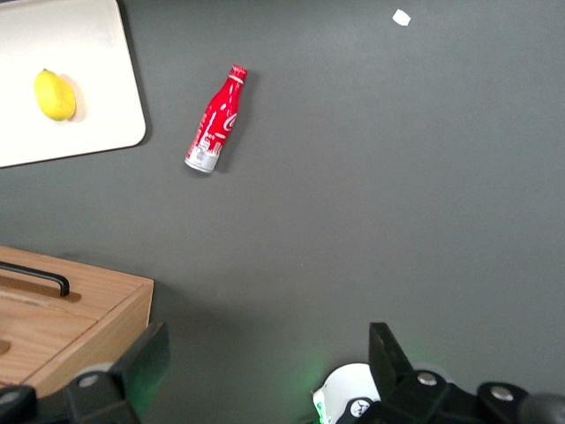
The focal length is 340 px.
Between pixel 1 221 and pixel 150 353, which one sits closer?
pixel 150 353

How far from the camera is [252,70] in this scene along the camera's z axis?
59.0 cm

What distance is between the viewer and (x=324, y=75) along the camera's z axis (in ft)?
1.929

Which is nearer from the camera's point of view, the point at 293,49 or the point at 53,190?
the point at 293,49

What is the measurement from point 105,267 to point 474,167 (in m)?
0.719

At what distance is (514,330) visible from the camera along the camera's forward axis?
2.189ft

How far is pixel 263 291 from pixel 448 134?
1.469ft

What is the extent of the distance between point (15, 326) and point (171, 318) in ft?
0.881

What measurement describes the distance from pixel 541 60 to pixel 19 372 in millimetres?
877

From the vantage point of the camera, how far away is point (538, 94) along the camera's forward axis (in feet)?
1.919

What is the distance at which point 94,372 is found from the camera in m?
0.104

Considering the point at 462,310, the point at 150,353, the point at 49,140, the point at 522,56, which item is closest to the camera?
the point at 150,353

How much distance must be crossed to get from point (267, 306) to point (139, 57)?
0.511 metres

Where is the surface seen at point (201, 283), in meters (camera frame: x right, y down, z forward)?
(-0.165, 0.137, 0.661)

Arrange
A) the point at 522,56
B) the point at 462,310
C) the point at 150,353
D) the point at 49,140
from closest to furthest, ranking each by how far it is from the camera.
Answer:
the point at 150,353 < the point at 522,56 < the point at 49,140 < the point at 462,310

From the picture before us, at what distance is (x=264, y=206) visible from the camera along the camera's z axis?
2.070ft

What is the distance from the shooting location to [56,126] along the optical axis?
61.5 centimetres

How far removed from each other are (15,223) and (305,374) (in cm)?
64.3

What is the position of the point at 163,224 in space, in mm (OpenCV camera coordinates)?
(-232, 23, 641)

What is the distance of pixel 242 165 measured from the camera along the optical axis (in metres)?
0.619

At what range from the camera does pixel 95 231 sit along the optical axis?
648 mm

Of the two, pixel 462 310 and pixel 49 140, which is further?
pixel 462 310

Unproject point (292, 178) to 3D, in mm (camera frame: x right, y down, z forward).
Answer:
(11, -61, 621)
